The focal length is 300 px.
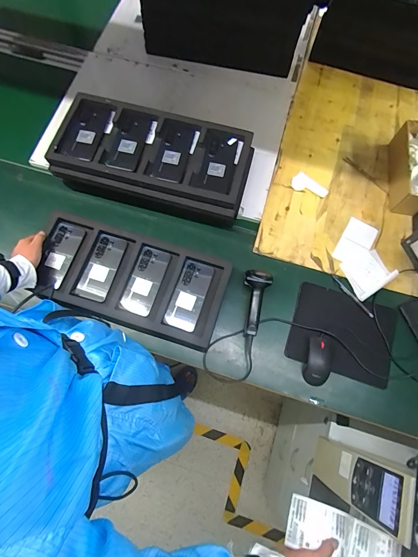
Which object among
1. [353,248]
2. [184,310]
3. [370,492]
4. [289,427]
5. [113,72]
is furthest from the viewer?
[289,427]

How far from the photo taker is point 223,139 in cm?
79.1

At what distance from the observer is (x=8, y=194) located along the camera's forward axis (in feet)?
2.934

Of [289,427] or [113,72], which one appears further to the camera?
[289,427]

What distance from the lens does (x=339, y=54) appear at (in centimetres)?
103.3

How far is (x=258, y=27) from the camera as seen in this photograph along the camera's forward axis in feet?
2.983

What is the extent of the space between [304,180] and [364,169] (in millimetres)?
193

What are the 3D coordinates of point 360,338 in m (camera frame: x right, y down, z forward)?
(0.373, 0.149, 0.749)

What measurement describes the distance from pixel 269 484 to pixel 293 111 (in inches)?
57.02

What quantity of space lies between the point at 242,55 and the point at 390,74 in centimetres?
50.5

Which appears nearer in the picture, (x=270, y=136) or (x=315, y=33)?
(x=270, y=136)

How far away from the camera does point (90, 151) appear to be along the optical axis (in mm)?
789

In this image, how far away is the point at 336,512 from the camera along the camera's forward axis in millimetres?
560

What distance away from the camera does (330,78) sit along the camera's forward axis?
40.86 inches

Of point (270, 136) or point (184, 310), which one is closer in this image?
point (184, 310)

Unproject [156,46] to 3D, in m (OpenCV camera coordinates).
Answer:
(-0.183, -0.807, 1.054)

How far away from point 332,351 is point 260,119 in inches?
28.80

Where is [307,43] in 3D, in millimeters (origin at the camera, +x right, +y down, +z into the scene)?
(351, -841, 1083)

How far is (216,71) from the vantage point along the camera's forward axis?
1.010m

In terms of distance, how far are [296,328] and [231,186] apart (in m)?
0.393

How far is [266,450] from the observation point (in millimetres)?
1332

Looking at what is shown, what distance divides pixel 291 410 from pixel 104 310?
1.036m

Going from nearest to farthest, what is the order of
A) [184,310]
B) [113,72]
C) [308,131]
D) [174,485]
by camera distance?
[184,310] → [308,131] → [113,72] → [174,485]
